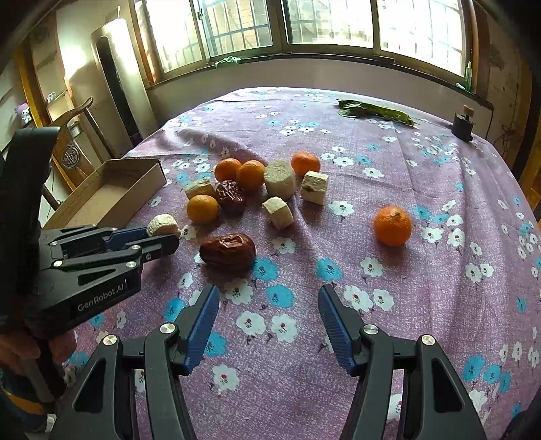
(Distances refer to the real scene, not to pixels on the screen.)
the spot at (200,88)–the spot at (338,185) distance	65.8 inches.
the spot at (200,88) or the spot at (299,388) farther away	The spot at (200,88).
the spot at (183,330) camera range	2.9 inches.
the spot at (338,185) observed depth	8.9 inches.
distance between the spot at (183,330) and the spot at (414,260)	7.3 inches.
the spot at (245,358) z-depth	5.0 inches.
the spot at (204,121) camera range	17.7 inches.
the spot at (414,260) range from camera	6.0 inches.
